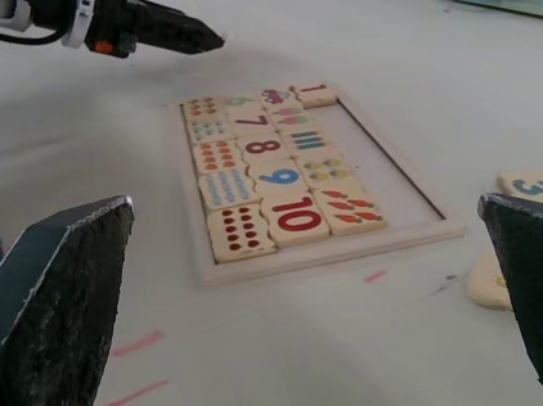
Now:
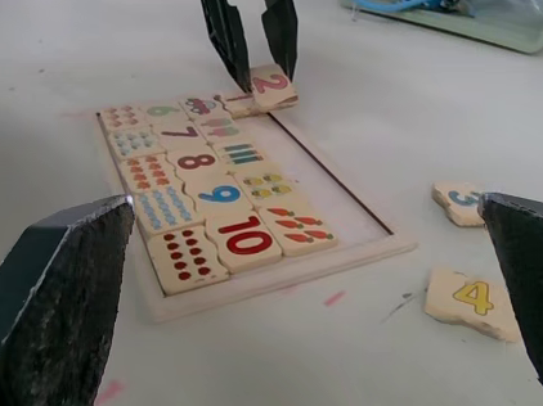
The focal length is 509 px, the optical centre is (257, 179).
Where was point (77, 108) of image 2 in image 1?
[165, 100]
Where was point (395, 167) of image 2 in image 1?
[462, 156]
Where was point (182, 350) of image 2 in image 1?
[223, 310]
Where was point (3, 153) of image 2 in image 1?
[97, 138]
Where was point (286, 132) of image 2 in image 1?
[354, 121]
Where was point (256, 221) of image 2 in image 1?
[309, 202]
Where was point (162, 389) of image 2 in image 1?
[201, 341]
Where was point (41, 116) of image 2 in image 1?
[133, 106]
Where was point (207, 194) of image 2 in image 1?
[268, 176]
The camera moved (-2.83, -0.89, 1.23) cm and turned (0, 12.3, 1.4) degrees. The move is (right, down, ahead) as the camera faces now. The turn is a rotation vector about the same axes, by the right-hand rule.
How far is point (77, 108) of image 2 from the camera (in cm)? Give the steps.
Same point in image 1: (165, 100)
Lens distortion: small
With the camera's turn undone = (165, 100) rotated by (0, -12.3, -1.4) degrees = (44, 99)
Disparity in x = 44 - 77 = -33 px
Pixels from centre = 44 - 257 = -213 px
Depth = (focal length × move right - pixels from centre × move ahead) / disparity = (509 × (-2.83) - (-213) × 1.23) / (-33) = (-1440.47 - (-261.99)) / (-33) = -1178.48 / (-33) = 35.7 cm
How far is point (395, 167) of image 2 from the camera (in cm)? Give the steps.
Same point in image 1: (462, 156)
Lens distortion: small
With the camera's turn undone = (462, 156) rotated by (0, -12.3, -1.4) degrees = (343, 154)
Disparity in x = 343 - 395 = -52 px
Pixels from centre = 343 - 257 = 86 px
Depth = (focal length × move right - pixels from centre × move ahead) / disparity = (509 × (-2.83) - 86 × 1.23) / (-52) = (-1440.47 - 105.78) / (-52) = -1546.25 / (-52) = 29.7 cm
